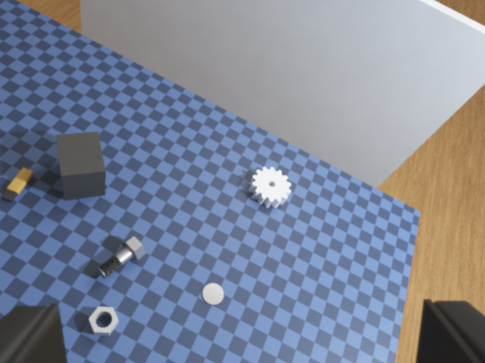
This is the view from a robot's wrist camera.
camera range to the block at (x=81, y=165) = 472 mm
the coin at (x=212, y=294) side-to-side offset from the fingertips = 29 mm to the left
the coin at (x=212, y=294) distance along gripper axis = 359 mm
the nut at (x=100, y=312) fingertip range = 394 mm
